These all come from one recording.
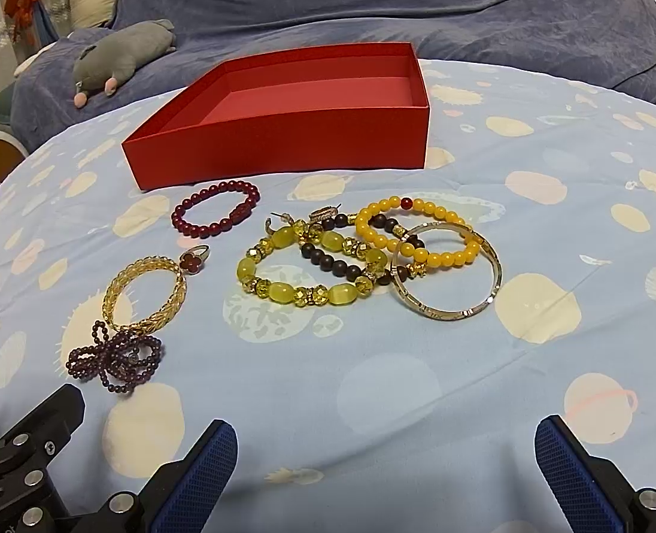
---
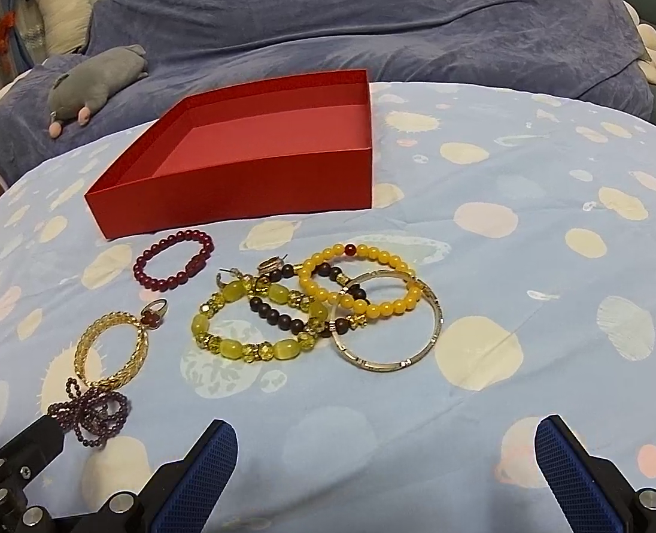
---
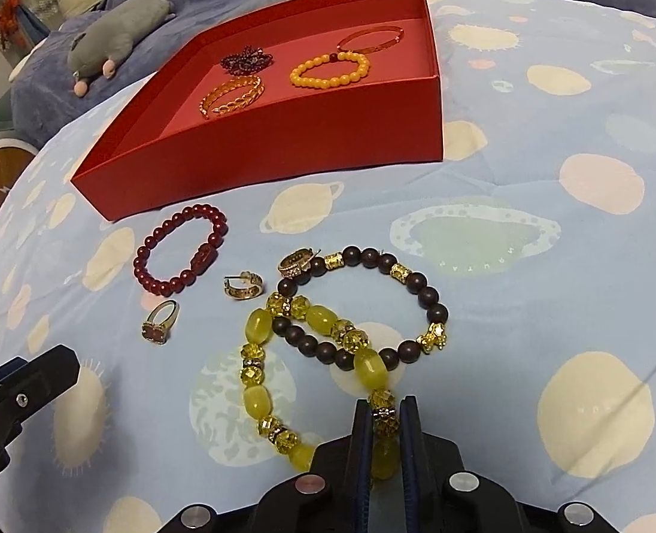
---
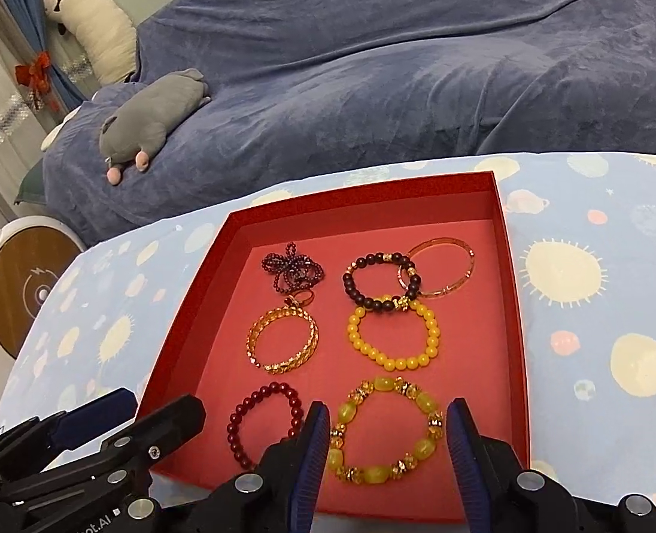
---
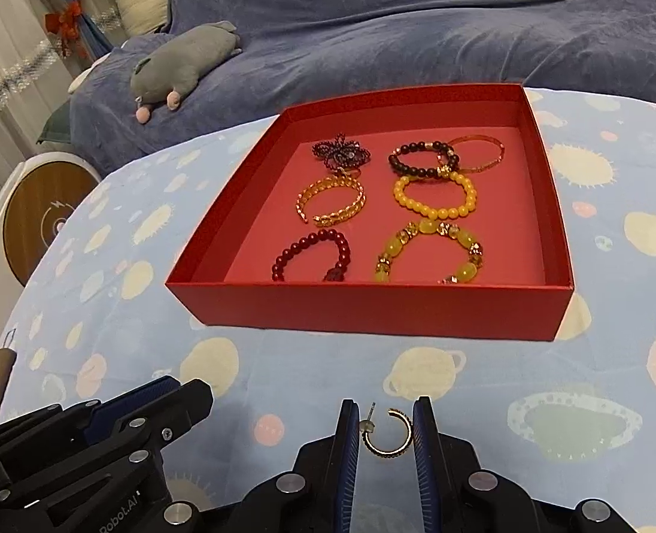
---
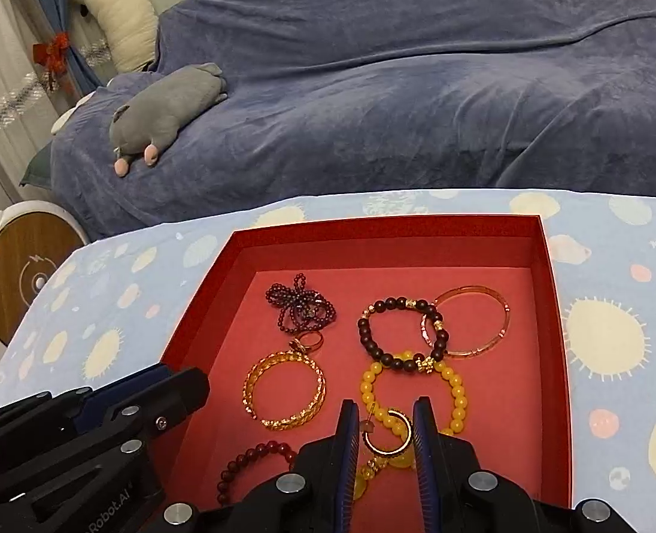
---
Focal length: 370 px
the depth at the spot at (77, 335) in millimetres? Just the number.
385
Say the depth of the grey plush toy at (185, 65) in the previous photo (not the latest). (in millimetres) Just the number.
966
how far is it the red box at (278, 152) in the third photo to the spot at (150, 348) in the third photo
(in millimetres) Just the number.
118
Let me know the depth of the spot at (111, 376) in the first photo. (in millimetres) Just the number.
169
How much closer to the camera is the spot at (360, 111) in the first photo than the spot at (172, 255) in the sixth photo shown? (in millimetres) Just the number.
191
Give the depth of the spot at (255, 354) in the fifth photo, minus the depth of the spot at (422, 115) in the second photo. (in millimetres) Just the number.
-166
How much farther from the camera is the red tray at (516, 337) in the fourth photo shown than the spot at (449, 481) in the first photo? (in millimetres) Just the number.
58
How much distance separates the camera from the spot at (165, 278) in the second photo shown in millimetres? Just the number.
247
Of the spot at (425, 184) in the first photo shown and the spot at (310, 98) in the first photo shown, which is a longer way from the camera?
spot at (310, 98) in the first photo shown
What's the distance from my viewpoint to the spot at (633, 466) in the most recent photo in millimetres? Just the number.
125
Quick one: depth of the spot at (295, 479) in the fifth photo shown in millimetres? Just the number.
72
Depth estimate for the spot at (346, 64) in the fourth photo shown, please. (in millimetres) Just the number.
898
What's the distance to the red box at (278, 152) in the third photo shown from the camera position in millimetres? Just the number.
186
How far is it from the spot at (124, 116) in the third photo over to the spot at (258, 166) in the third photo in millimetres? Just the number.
164
